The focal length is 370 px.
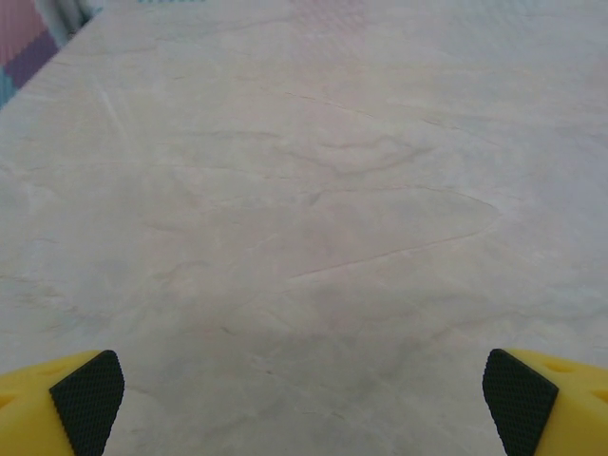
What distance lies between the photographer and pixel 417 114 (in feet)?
0.850

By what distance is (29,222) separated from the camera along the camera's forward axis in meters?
0.217

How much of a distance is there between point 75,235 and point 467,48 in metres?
0.326

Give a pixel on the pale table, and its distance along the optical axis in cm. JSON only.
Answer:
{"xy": [313, 190], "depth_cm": 22.0}

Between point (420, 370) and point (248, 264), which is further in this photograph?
point (248, 264)

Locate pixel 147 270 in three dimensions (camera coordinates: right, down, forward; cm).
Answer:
(-7.8, 2.1, 19.2)

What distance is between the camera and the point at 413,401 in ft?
0.478

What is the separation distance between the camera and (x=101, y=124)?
274 millimetres

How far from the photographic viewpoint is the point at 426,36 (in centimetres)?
32.8

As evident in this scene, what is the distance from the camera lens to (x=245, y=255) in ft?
0.636

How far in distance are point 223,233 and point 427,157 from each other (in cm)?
13.3

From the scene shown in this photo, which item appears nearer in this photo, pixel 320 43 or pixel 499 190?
pixel 499 190

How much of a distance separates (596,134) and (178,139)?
274 millimetres

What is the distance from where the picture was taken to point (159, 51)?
1.113 feet

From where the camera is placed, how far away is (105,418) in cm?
8.6

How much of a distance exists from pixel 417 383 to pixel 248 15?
37.2 centimetres

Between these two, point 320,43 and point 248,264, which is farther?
point 320,43

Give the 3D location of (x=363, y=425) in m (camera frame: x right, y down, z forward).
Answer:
(0.025, 0.075, 0.142)
